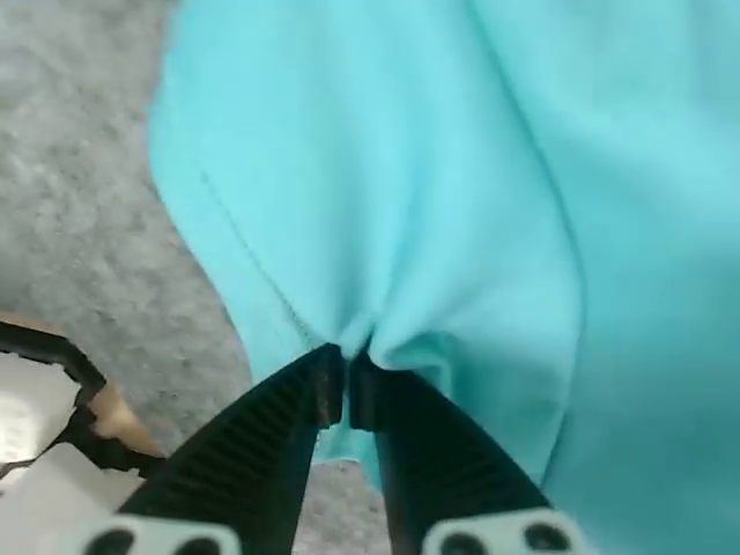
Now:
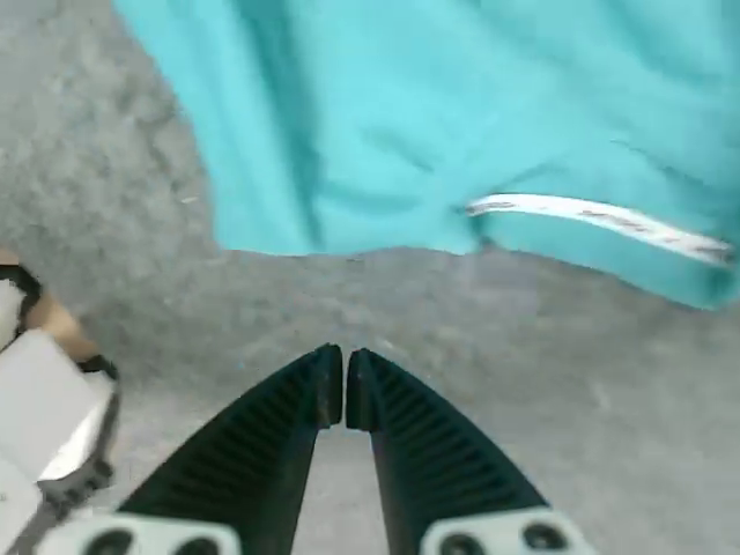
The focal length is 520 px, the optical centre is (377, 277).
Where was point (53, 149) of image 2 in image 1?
[127, 224]
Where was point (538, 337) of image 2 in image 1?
out of view
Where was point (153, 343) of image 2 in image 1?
hidden
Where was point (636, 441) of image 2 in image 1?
out of view
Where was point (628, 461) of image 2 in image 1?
out of view
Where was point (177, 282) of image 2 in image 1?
hidden
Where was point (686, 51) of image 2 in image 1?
out of view
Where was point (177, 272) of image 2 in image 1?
hidden
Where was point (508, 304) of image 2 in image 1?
out of view
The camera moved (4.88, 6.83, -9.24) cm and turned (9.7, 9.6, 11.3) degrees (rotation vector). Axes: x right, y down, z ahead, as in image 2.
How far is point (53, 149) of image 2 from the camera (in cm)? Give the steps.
In image 1: (127, 224)
Lens distortion: small
Without the rotation = (127, 224) rotated by (-9.7, -9.6, -11.3) degrees = (10, 376)
Shift in y = 376 − 149 = 227 px
Pixels from centre = 376 − 277 = 99 px
Depth = (focal length × move down − pixels from centre × move ahead) ÷ shift = (520 × 6.83 − 99 × (-9.24)) ÷ 227 = (3551.6 − (-914.76)) ÷ 227 = 4466.36 ÷ 227 = 19.7 cm
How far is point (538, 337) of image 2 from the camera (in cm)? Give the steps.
In image 1: out of view, so can't triangulate
Estimated depth ≈ 22.8 cm
